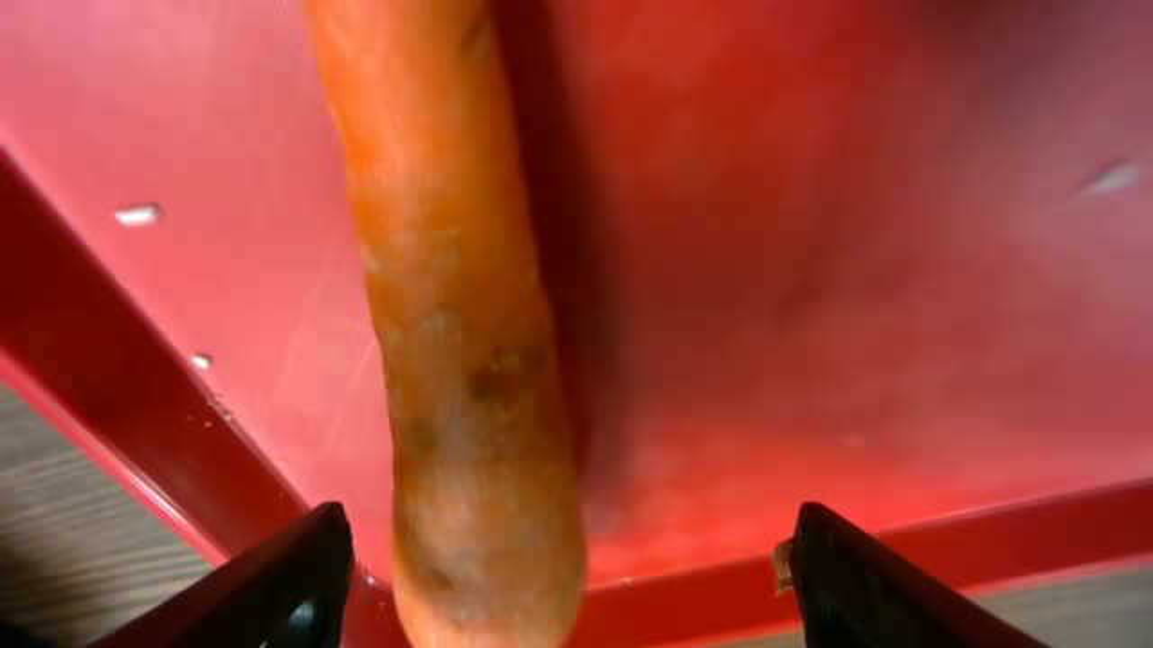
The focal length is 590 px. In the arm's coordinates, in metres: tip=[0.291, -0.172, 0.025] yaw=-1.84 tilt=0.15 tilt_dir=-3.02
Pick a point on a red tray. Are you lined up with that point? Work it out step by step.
Red tray: at (842, 188)
Spot straight below the gripper: (568, 484)
Error right in the picture ≈ 0.048 m
Error up in the picture ≈ 0.045 m
Picture right, in the arm's axes = (cos(yaw), sin(yaw)) = (cos(-1.84), sin(-1.84)) = (-0.266, -0.964)
Picture up, in the arm's axes = (-sin(yaw), cos(yaw)) = (0.964, -0.266)
Move = error right × picture right + error up × picture up = 0.048 × (-0.266, -0.964) + 0.045 × (0.964, -0.266) = (0.031, -0.058) m
New position = tip + move = (0.291, -0.172) + (0.031, -0.058) = (0.322, -0.230) m
Length of the move = √(0.031² + (-0.058)²) = 0.066 m
Lined up (within 0.02 m)? 0.066 ≥ 0.02, so no
